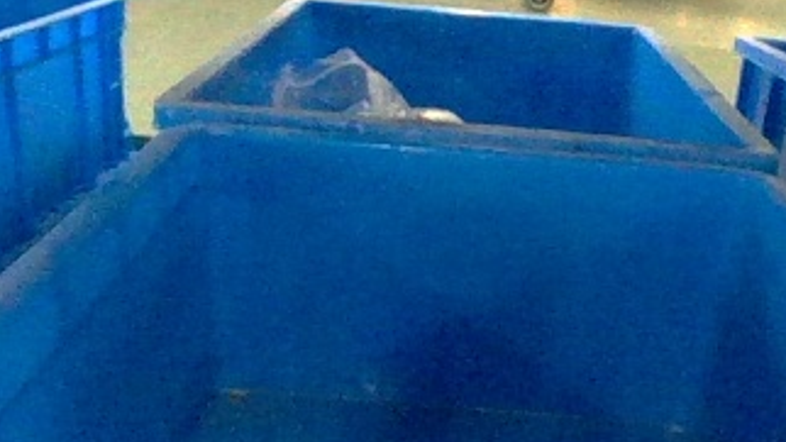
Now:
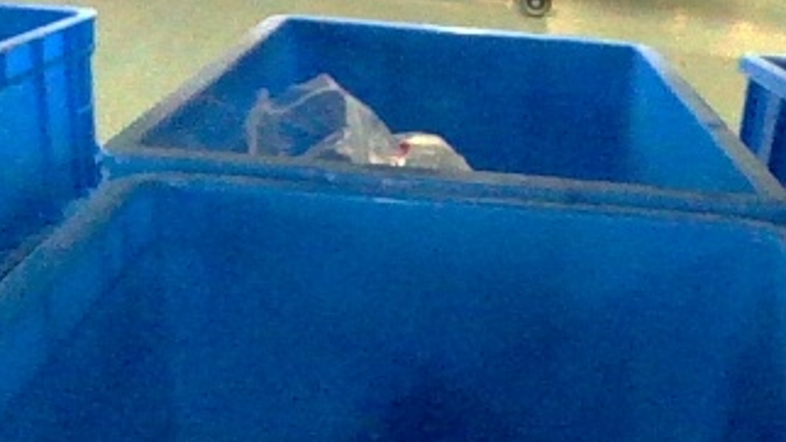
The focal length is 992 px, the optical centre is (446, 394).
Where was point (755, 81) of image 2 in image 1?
[749, 60]
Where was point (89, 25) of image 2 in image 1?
[119, 6]
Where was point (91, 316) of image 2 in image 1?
[151, 242]
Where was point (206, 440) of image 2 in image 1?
[243, 372]
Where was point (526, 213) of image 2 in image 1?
[536, 161]
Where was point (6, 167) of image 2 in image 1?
[46, 134]
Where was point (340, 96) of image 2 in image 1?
[361, 69]
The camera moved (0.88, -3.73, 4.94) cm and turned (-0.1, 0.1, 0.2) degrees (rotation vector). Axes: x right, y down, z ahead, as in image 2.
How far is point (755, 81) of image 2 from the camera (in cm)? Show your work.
In image 1: (749, 60)
Lens distortion: small
With the camera's turn undone = (749, 60) rotated by (0.1, -0.1, -0.2) degrees = (746, 57)
Shift in y = 57 - 81 = -24 px
Pixels from centre = 57 - 394 = -337 px
Depth = (focal length · move down - pixels from centre · move ahead) / shift = (992 · (-3.73) - (-337) · 4.94) / (-24) = (-3700.16 - (-1664.78)) / (-24) = -2035.38 / (-24) = 84.8 cm
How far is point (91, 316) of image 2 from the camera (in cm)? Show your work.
In image 1: (151, 242)
Lens distortion: small
With the camera's turn undone = (151, 242) rotated by (0.1, -0.1, -0.2) degrees = (149, 241)
Shift in y = 241 - 316 = -75 px
Pixels from centre = 241 - 394 = -153 px
Depth = (focal length · move down - pixels from centre · move ahead) / shift = (992 · (-3.73) - (-153) · 4.94) / (-75) = (-3700.16 - (-755.82)) / (-75) = -2944.34 / (-75) = 39.3 cm
